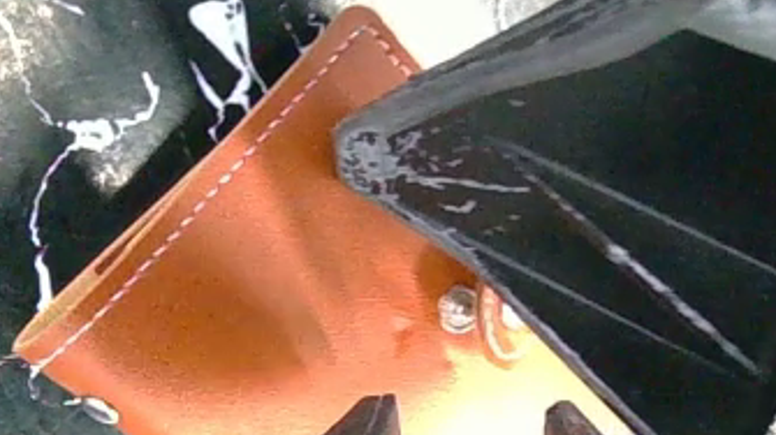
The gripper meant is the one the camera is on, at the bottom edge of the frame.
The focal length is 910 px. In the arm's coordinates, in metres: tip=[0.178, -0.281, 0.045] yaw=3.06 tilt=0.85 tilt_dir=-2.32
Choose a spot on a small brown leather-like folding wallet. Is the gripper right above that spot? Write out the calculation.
Small brown leather-like folding wallet: pixel (267, 299)
Going straight down, the gripper lands at: (400, 384)
Gap right in the picture ≈ -0.025 m
Gap up in the picture ≈ 0.019 m
Picture right, in the arm's axes = (cos(yaw), sin(yaw)) = (cos(3.06), sin(3.06)) = (-0.997, 0.082)
Picture up, in the arm's axes = (-sin(yaw), cos(yaw)) = (-0.082, -0.997)
Move = gap right · picture right + gap up · picture up = -0.025 · (-0.997, 0.082) + 0.019 · (-0.082, -0.997) = (0.023, -0.021) m
Target = tip + move = (0.178, -0.281) + (0.023, -0.021) = (0.201, -0.302) m
Length of the move = √(0.023² + (-0.021)²) = 0.031 m
Lined up (within 0.02 m)? 0.031 ≥ 0.02, so no
